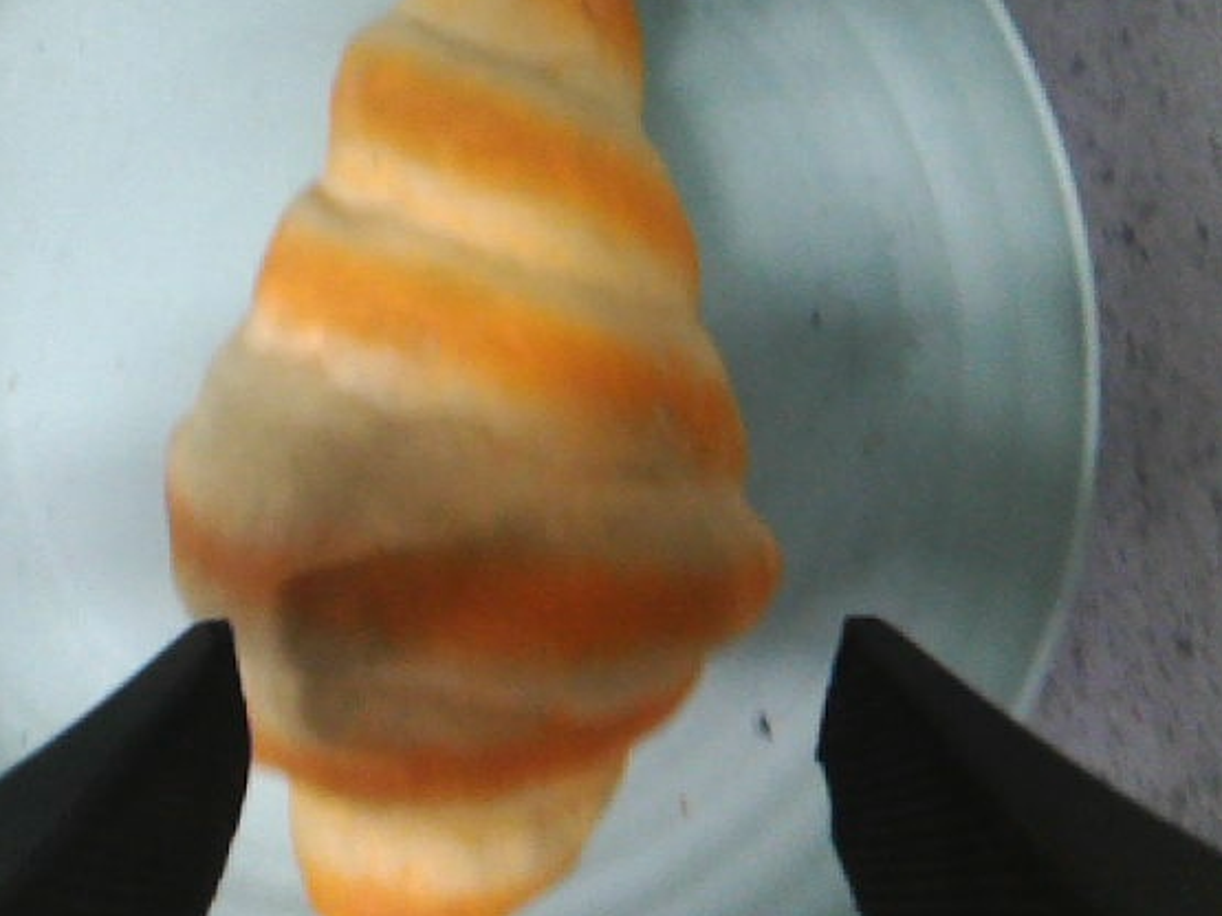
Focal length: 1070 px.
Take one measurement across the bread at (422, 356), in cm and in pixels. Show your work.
Actual size: about 11.4 cm
Edge pixels: (343, 55), (559, 877)
Size in the image = sqrt((559 - 343)^2 + (877 - 55)^2) = 850 px
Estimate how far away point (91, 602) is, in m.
0.169
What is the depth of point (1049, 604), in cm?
16.4
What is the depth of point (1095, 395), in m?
0.169
